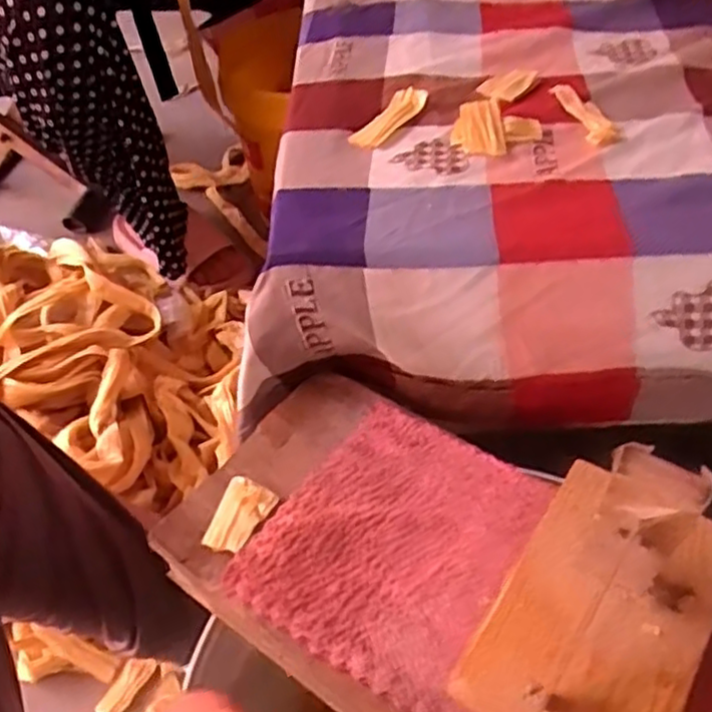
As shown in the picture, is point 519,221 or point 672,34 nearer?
point 519,221

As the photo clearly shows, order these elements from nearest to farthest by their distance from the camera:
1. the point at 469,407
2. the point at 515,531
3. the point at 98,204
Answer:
the point at 515,531
the point at 469,407
the point at 98,204

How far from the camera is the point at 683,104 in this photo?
20.42 inches

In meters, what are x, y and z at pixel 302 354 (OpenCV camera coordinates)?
(-0.034, -0.001, 0.458)

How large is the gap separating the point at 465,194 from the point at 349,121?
12.5cm

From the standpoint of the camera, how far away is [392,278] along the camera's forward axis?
430 mm

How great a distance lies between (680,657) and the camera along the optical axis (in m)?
0.328

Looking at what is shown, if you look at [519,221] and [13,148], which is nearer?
[519,221]

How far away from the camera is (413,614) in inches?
14.37

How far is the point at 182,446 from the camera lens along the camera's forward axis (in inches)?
29.42

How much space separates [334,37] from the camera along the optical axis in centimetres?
62.2

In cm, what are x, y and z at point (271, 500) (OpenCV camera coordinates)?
(-4.9, 8.4, 41.8)

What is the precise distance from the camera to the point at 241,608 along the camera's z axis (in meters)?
0.378

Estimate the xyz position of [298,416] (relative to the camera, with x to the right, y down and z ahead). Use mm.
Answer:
(-37, 39, 463)

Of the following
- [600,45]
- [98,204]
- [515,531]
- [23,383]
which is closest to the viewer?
[515,531]

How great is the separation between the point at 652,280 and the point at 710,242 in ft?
0.128

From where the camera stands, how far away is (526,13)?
25.51 inches

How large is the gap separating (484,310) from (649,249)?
0.327 feet

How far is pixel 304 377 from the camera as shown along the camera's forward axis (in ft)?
1.597

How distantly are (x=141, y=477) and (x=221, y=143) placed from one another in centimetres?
89.8

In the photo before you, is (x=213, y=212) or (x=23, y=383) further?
(x=213, y=212)

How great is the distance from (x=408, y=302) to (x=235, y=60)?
716 mm

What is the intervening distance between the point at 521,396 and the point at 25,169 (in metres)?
1.083
